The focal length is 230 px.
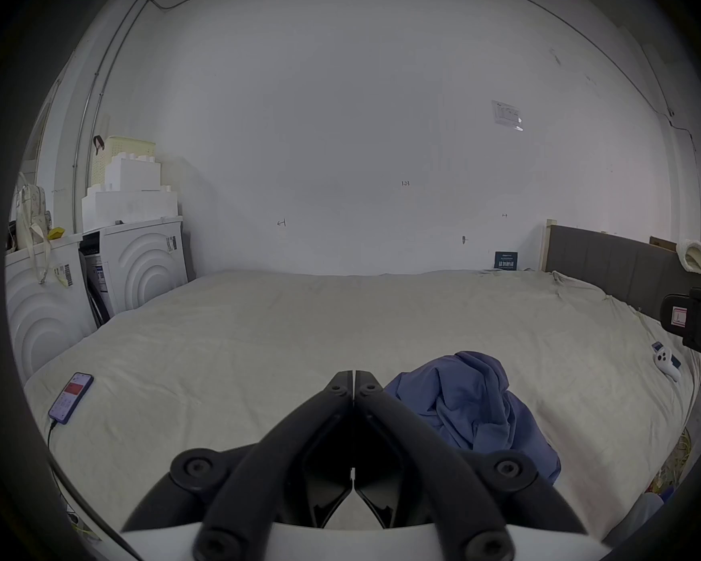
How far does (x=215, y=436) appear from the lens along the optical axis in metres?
0.25

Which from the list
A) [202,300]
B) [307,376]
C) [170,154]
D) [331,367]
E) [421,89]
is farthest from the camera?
[170,154]

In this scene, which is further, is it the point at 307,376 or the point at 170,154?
the point at 170,154

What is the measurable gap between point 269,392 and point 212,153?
1321 millimetres

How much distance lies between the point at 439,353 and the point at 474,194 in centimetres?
98.6

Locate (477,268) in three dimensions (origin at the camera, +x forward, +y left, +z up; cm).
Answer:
(117.3, -73.0, 6.3)

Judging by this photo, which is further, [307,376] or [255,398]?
[307,376]

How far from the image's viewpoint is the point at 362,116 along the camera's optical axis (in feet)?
3.17

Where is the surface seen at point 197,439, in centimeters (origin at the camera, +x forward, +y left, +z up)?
(23.4, 22.9, -23.9)

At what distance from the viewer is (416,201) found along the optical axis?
1.08 meters

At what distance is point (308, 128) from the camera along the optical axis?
993mm

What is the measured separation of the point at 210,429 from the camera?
258 mm

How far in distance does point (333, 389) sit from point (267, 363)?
1.298 ft

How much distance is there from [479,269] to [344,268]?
77.4 cm

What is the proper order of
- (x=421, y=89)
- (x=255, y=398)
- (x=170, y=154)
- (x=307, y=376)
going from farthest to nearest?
1. (x=170, y=154)
2. (x=421, y=89)
3. (x=307, y=376)
4. (x=255, y=398)

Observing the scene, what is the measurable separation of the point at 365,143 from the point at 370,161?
0.10 metres

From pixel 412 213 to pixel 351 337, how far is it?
0.80m

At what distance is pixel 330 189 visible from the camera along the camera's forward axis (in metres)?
1.08

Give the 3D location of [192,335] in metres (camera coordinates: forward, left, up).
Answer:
(0.498, 0.417, -0.149)

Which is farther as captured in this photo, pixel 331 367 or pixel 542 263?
pixel 542 263

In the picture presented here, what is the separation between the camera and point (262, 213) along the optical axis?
1124 mm

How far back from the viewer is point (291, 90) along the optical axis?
921 millimetres

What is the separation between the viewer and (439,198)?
3.529ft
